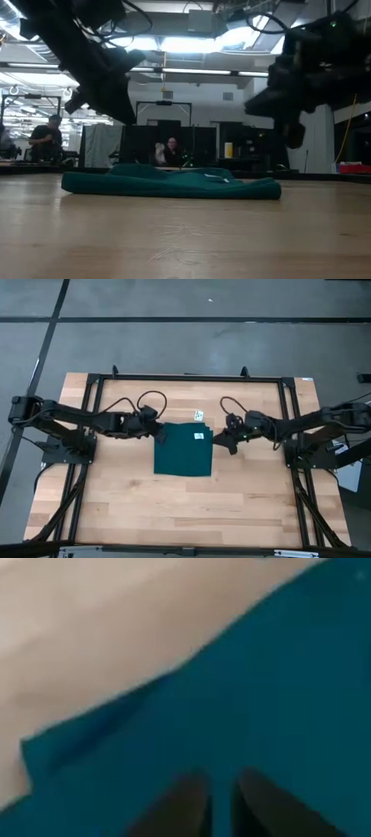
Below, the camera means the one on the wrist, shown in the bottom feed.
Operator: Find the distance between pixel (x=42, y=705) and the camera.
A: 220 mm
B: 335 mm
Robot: A: 220 mm
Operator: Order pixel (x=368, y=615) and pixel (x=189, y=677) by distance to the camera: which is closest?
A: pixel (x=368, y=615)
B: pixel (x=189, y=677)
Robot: B: pixel (x=189, y=677)
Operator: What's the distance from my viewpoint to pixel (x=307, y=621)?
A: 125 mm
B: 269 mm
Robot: B: 269 mm
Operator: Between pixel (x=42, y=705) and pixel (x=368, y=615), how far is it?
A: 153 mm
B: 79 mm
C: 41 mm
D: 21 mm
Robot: A: 153 mm
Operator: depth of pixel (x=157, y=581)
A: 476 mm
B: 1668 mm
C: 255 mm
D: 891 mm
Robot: C: 255 mm
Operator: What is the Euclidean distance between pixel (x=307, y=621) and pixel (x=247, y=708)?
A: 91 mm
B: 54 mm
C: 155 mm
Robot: B: 54 mm
